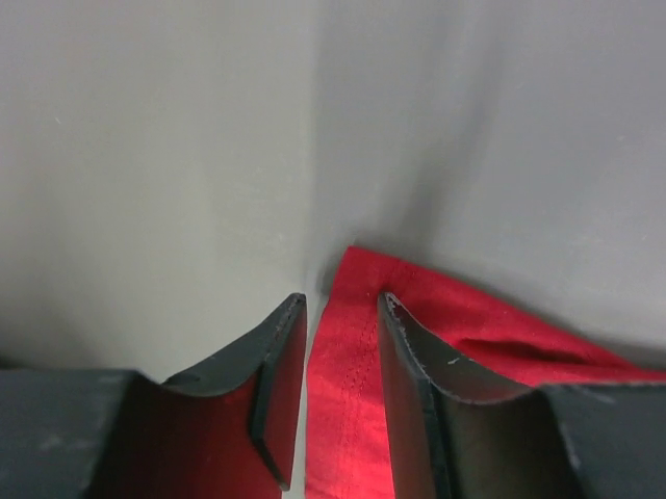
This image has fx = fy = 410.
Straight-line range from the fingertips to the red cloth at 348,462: 95 mm.
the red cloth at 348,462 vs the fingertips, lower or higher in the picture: Lower.
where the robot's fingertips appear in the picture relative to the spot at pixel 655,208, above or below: Below.
